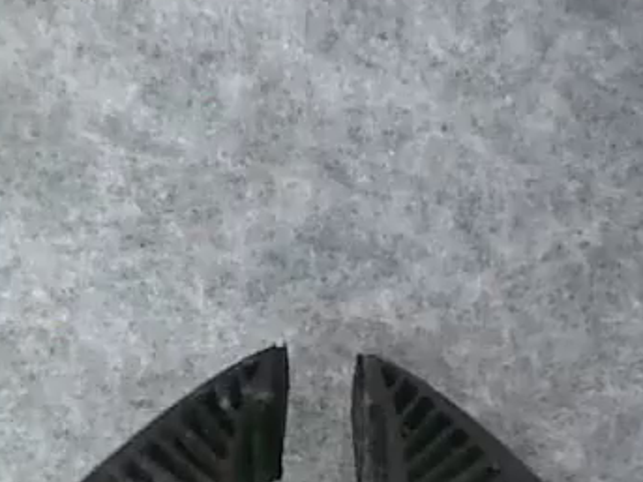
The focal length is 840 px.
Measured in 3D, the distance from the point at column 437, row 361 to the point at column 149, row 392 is 4.9 centimetres.
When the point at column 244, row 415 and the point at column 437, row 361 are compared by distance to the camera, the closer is the point at column 244, row 415.
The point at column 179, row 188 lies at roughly 14.7 centimetres from the camera.
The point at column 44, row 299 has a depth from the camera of 14.4 centimetres.
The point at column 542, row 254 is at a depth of 14.9 centimetres.
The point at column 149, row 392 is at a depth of 14.3 centimetres.
